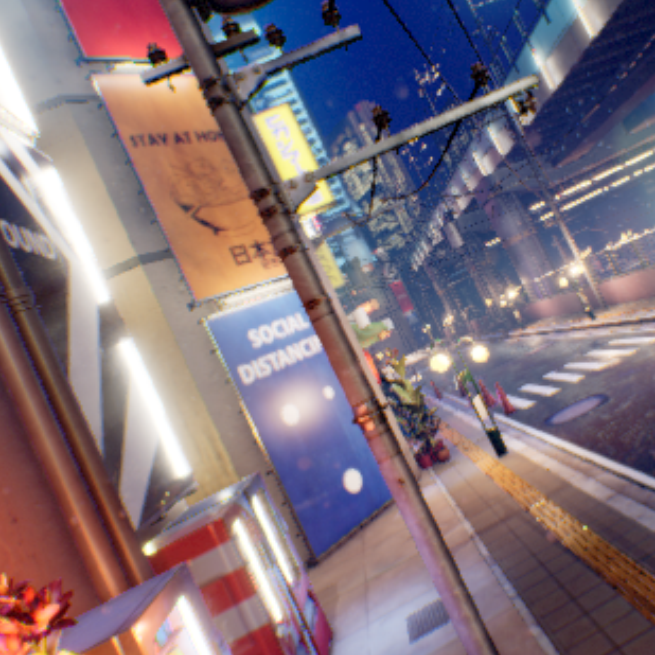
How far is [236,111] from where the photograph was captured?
17.0 feet

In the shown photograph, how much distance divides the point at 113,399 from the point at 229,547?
6.50 feet

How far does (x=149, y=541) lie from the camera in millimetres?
6965

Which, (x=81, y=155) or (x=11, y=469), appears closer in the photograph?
(x=11, y=469)

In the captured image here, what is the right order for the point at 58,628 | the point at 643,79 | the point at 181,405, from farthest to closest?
1. the point at 643,79
2. the point at 181,405
3. the point at 58,628

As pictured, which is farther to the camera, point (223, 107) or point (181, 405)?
point (181, 405)

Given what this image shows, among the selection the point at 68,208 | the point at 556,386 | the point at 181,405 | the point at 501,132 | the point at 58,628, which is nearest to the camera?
the point at 58,628

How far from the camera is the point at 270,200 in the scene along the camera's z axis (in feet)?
16.8

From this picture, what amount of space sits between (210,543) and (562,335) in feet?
75.8

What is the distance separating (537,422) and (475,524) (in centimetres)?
553

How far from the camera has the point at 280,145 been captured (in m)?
15.1

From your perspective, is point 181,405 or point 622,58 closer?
point 181,405

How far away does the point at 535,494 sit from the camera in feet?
30.3

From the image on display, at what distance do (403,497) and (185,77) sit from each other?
10782 millimetres

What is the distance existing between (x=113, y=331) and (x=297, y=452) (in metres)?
4.86

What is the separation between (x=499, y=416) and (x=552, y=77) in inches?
674

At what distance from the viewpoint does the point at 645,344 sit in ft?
54.0

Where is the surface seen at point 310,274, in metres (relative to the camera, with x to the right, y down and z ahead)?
(-0.10, -0.41, 5.10)

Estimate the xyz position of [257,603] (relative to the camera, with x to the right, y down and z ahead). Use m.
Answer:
(-0.53, 2.27, 6.08)

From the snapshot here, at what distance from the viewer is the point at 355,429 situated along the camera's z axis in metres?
13.0

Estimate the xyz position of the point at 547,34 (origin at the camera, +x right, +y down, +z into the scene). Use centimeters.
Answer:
(896, -1193, 2562)

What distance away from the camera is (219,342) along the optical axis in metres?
11.8

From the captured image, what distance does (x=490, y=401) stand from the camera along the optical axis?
1926 centimetres
